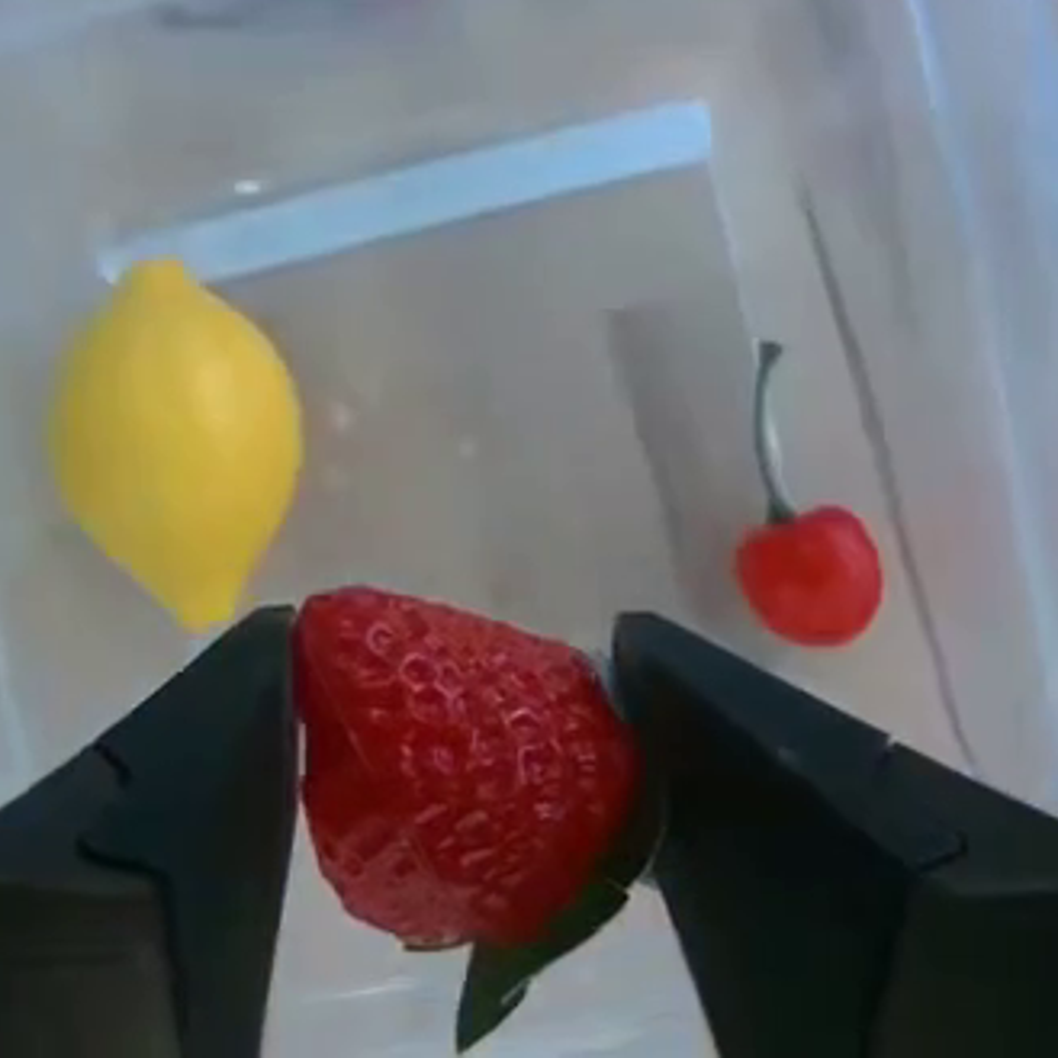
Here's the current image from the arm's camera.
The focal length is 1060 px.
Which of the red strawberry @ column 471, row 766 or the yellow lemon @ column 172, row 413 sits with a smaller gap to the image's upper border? The yellow lemon.
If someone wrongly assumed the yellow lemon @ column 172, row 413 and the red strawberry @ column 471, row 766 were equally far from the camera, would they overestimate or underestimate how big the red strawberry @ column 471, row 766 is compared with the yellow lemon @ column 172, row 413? Overestimate.
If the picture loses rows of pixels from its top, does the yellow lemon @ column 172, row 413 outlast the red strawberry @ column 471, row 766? No.
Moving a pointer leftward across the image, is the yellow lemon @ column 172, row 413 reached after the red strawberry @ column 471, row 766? Yes.
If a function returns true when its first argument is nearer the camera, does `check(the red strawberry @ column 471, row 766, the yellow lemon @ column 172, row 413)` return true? Yes.
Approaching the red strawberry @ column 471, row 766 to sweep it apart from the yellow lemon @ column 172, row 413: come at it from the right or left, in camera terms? Left.
